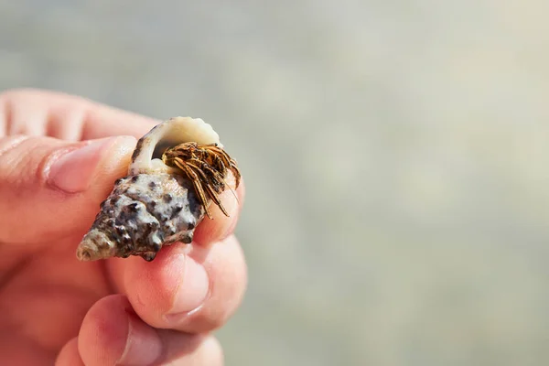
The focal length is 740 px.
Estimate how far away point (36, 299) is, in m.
0.189
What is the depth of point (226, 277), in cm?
19.1
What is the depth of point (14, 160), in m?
0.153
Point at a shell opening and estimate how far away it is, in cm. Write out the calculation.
Pixel: (167, 140)
Edges: (128, 168), (208, 123)
Size in pixels = √((208 − 128)² + (168 − 123)²) = 92 px
True size ≈ 1.9 cm
Depth = focal length × true size ÷ size in pixels = 740 × 1.9 ÷ 92 = 15.3 cm
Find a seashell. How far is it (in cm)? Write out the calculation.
Pixel: (149, 198)
Edges: (103, 258), (200, 119)
Size in pixels = √((200 − 103)² + (258 − 119)²) = 169 px
True size ≈ 3.2 cm
Depth = focal length × true size ÷ size in pixels = 740 × 3.2 ÷ 169 = 14.0 cm
